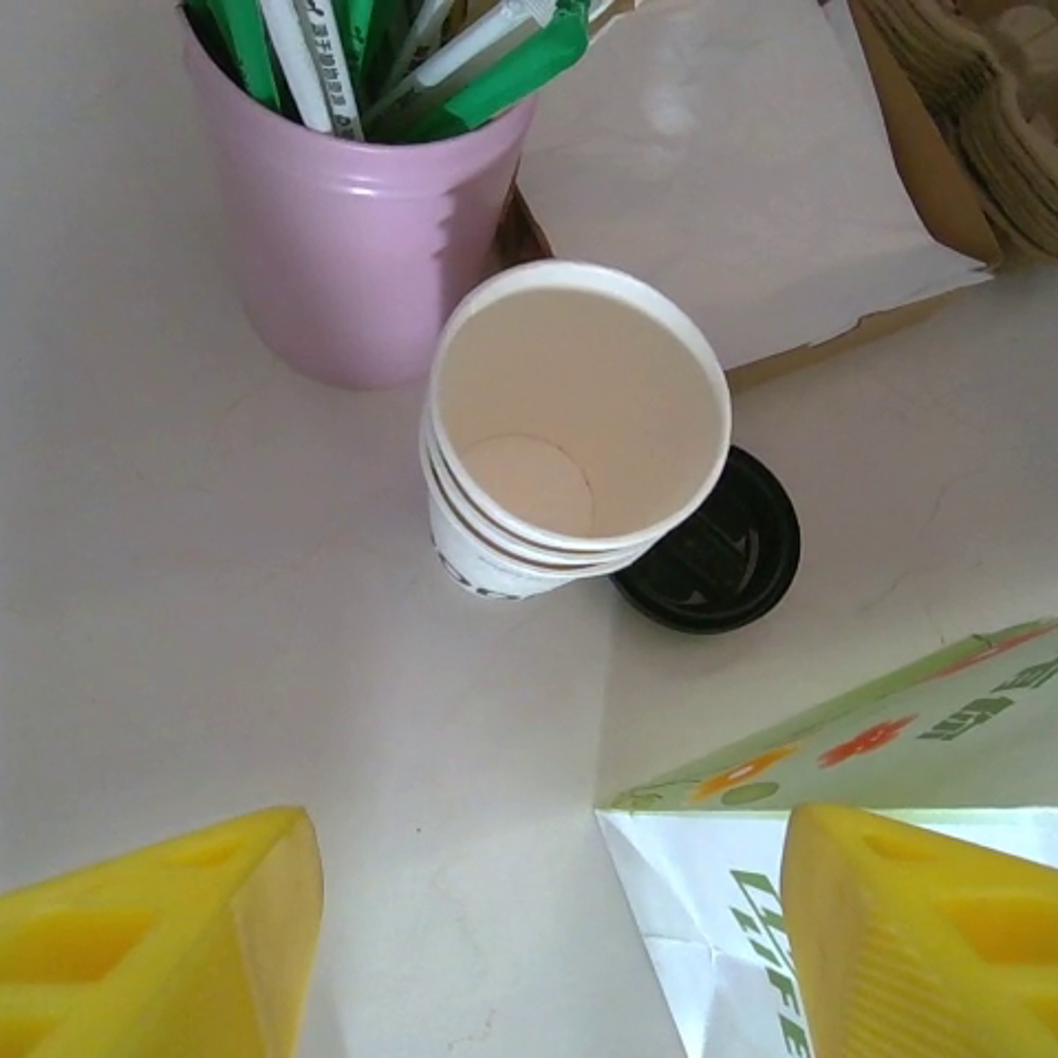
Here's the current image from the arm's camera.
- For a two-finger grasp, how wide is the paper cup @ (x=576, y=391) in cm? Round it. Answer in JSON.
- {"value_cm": 9}
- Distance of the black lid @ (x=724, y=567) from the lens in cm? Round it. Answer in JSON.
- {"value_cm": 39}
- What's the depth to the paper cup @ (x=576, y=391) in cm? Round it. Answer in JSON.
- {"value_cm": 32}
